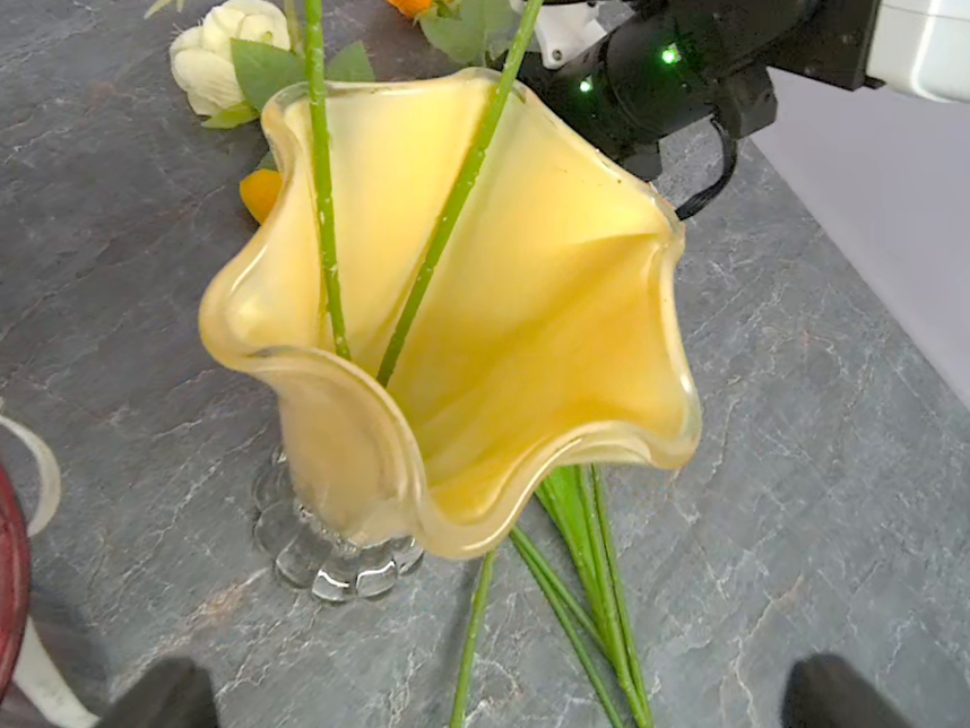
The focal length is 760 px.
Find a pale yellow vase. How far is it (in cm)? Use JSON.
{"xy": [484, 326], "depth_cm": 28.6}
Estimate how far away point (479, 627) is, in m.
0.385
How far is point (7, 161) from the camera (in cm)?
43.1
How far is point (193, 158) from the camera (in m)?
0.472
